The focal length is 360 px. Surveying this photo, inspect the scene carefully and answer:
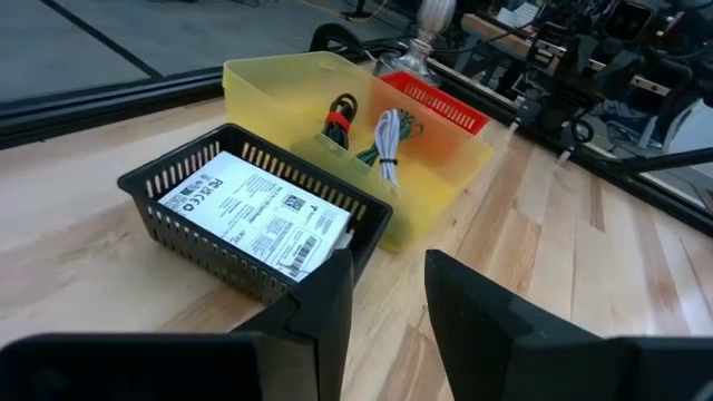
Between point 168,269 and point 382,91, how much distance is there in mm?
323

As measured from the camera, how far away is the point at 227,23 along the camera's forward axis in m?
2.985

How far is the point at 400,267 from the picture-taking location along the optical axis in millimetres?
315

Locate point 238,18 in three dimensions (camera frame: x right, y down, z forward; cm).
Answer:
(-106.4, -164.6, 317.2)

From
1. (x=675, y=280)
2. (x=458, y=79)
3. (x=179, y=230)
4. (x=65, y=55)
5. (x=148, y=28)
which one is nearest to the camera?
(x=179, y=230)

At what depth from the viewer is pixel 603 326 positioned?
1.139ft

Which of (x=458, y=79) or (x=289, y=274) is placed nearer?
(x=289, y=274)

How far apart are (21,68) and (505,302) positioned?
7.689 feet

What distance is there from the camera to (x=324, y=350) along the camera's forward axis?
65 millimetres

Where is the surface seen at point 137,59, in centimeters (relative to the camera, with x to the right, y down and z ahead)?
(-128.7, -84.0, 207.4)

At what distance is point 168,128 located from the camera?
35.2 centimetres

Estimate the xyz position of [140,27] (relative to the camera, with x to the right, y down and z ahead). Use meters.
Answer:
(-1.471, -1.193, 2.407)

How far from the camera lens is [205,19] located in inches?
113.60

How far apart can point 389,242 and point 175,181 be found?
0.177 m

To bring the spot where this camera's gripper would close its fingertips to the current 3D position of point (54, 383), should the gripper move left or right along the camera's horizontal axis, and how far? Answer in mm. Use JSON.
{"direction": "left", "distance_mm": 40}

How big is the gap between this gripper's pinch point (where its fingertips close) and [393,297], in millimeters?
187

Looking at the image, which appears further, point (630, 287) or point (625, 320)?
point (630, 287)

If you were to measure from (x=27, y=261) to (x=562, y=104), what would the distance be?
74.0 cm

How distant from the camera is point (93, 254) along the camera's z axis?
0.230 meters

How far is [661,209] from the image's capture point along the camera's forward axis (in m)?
0.648

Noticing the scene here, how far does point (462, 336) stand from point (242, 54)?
2929mm

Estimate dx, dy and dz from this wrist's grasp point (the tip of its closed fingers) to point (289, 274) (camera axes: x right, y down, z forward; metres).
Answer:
(-0.054, 0.025, 0.116)

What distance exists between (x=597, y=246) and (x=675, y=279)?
0.116 metres

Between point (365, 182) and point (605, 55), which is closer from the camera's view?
point (365, 182)

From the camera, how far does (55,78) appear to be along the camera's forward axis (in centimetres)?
169.2

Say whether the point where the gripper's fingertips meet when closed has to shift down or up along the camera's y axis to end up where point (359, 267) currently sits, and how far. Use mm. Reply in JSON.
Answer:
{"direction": "down", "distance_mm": 21}

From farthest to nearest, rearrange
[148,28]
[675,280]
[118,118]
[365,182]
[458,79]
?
1. [148,28]
2. [458,79]
3. [675,280]
4. [118,118]
5. [365,182]
